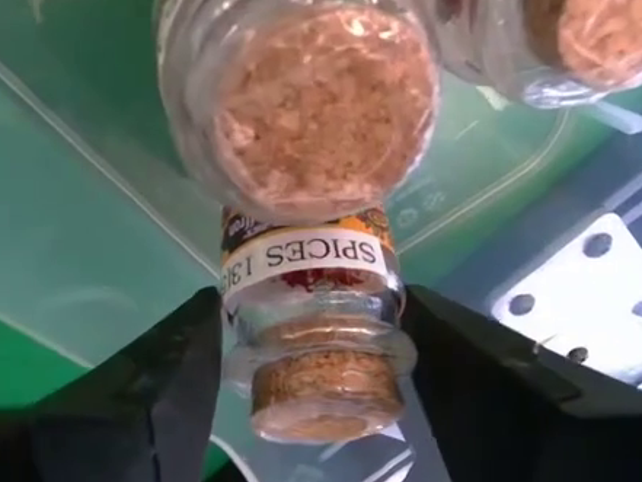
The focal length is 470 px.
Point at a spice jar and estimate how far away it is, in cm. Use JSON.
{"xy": [297, 57], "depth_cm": 6.4}
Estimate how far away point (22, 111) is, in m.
0.110
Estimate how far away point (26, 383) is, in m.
0.165
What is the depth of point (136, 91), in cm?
11.1
